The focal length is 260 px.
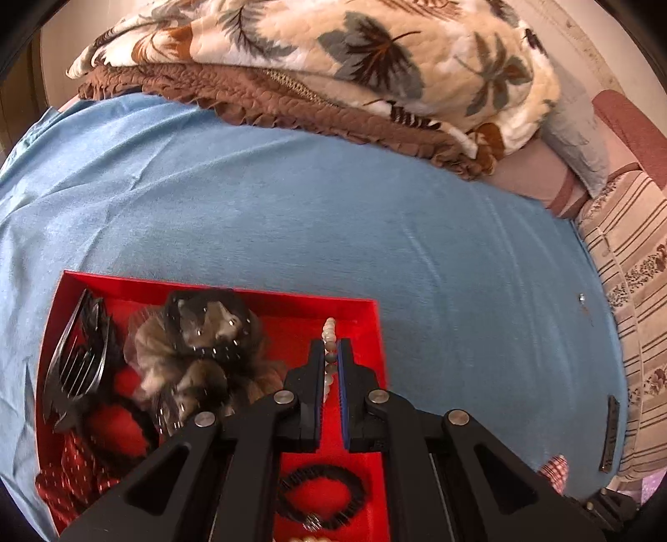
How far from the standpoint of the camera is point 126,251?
0.545ft

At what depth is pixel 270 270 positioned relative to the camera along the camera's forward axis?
198 mm

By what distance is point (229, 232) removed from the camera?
0.203 metres

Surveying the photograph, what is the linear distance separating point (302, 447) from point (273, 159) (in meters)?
0.277

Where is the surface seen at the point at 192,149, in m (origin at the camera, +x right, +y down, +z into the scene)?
(-0.163, -0.154, 0.241)

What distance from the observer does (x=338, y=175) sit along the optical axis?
27.8 cm

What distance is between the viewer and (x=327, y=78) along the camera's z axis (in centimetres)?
24.8

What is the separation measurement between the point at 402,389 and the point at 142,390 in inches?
6.91

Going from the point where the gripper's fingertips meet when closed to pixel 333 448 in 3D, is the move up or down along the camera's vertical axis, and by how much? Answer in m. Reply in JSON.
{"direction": "down", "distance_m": 0.075}

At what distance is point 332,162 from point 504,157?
35.9 centimetres

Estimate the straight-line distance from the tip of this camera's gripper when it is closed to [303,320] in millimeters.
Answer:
54

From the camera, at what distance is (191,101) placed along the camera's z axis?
252 millimetres

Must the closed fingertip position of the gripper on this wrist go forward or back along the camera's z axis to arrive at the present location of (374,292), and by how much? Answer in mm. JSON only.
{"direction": "forward", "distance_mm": 83}

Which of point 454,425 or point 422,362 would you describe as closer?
point 454,425

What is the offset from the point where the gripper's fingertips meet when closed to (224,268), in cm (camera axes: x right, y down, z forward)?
(-8.2, -4.4, 5.7)

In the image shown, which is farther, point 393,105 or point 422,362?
point 393,105

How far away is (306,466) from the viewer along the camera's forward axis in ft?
0.428

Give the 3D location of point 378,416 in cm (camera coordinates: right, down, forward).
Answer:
(1.5, 4.5, 7.5)

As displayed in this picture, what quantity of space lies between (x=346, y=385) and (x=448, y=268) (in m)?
0.209

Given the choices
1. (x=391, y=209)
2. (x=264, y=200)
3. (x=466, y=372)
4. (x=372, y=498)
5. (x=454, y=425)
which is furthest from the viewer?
(x=391, y=209)

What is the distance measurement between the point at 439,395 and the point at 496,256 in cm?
20.9

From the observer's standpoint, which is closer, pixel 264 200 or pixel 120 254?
pixel 120 254

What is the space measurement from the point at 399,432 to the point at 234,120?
0.377m

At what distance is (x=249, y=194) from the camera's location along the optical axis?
22.8 centimetres

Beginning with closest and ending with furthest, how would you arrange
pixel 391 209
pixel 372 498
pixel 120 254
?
pixel 372 498 → pixel 120 254 → pixel 391 209

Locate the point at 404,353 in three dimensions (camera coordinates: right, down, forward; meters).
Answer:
(0.058, 0.058, 0.194)

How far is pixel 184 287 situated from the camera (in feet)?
0.426
